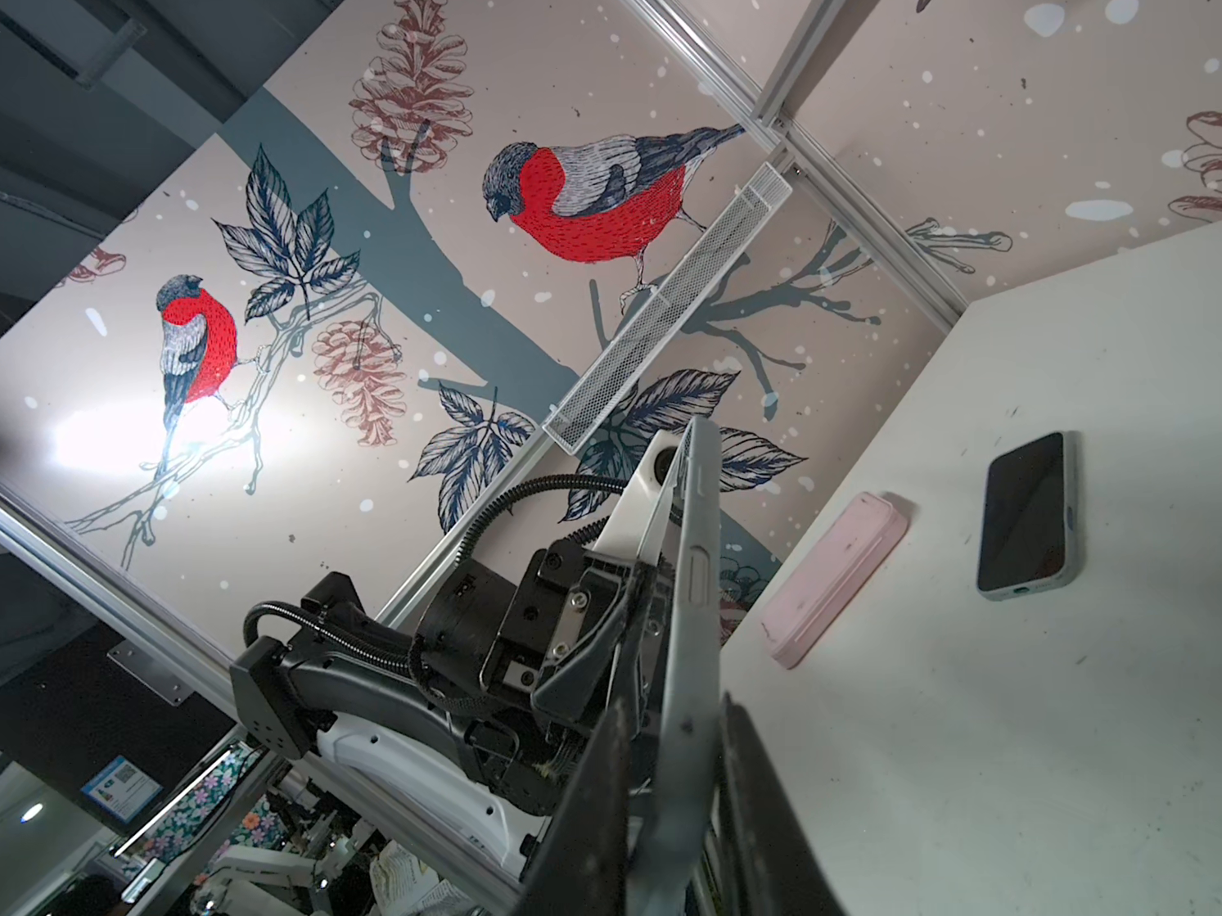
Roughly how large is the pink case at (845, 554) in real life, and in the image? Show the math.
Real size ≈ 19.6 cm
Opposite edges: (769, 648), (888, 503)
Size in pixels = √((888 - 769)² + (648 - 503)²) = 188 px
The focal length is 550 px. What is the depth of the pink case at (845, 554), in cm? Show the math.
Depth = focal length · real size / size in pixels = 550 · 19.6 / 188 = 57.3 cm
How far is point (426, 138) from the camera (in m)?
0.779
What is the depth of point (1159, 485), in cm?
38.5
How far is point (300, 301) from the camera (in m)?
0.749
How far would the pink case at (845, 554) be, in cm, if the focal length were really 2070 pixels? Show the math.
Depth = focal length · real size / size in pixels = 2070 · 19.6 / 188 = 215.8 cm
